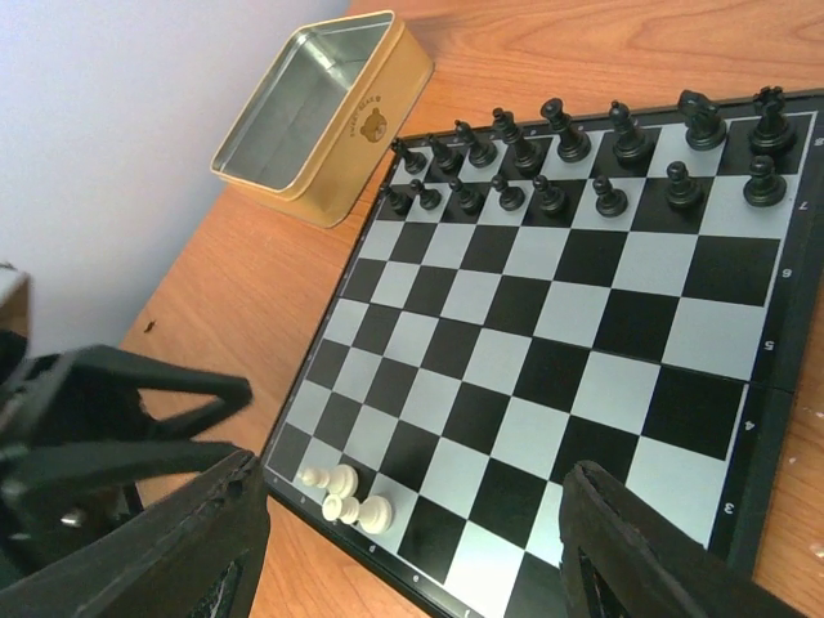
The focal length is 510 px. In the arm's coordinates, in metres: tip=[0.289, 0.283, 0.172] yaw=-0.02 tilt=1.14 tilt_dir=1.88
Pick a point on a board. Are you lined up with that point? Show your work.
Board: at (496, 346)
Going straight down, the gripper lands at: (633, 545)
Offset right in the picture ~ -0.049 m
Offset up in the picture ~ 0.100 m
Picture right, in the arm's axes = (cos(yaw), sin(yaw)) = (cos(-0.02), sin(-0.02)) = (1.000, -0.020)
Picture up, in the arm's axes = (-sin(yaw), cos(yaw)) = (0.020, 1.000)
Move = offset right * picture right + offset up * picture up = -0.049 * (1.000, -0.020) + 0.100 * (0.020, 1.000) = (-0.047, 0.101) m
New position = tip + move = (0.289, 0.283) + (-0.047, 0.101) = (0.242, 0.384) m
Length of the move = sqrt((-0.047)**2 + 0.101**2) = 0.111 m
Lined up (within 0.02 m)? 0.111 >= 0.02, so no
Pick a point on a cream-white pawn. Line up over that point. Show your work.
Cream-white pawn: at (339, 482)
Going straight down, the gripper lands at: (633, 545)
Offset right in the picture ~ -0.147 m
Offset up in the picture ~ 0.041 m
Picture right, in the arm's axes = (cos(yaw), sin(yaw)) = (cos(-0.02), sin(-0.02)) = (1.000, -0.020)
Picture up, in the arm's axes = (-sin(yaw), cos(yaw)) = (0.020, 1.000)
Move = offset right * picture right + offset up * picture up = -0.147 * (1.000, -0.020) + 0.041 * (0.020, 1.000) = (-0.146, 0.044) m
New position = tip + move = (0.289, 0.283) + (-0.146, 0.044) = (0.143, 0.327) m
Length of the move = sqrt((-0.146)**2 + 0.044**2) = 0.152 m
Lined up already (within 0.02 m)? 0.152 >= 0.02, so no
